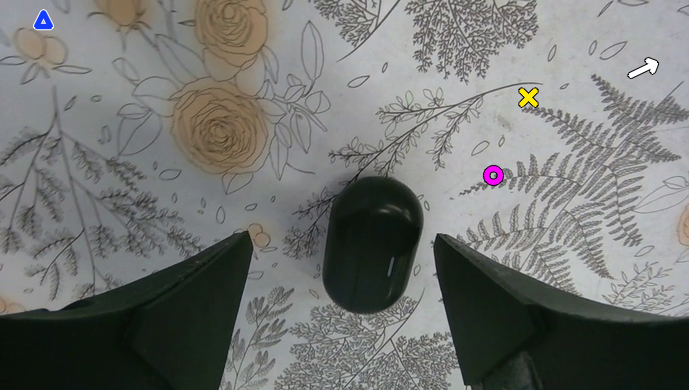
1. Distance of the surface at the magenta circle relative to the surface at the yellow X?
A straight line from the surface at the yellow X to the surface at the magenta circle would be 3.5 cm long.
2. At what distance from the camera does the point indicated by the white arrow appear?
In camera coordinates, the point indicated by the white arrow has a depth of 13.6 cm.
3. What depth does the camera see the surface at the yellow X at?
Measured from the camera, the surface at the yellow X is 14.0 cm away.
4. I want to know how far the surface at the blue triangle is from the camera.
In this image, the depth of the surface at the blue triangle is roughly 12.4 cm.
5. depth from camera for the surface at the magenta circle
The surface at the magenta circle lies at roughly 15.5 cm from the camera.
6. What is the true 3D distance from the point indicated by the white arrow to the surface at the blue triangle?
Going straight from the point indicated by the white arrow to the surface at the blue triangle covers 23.0 cm.
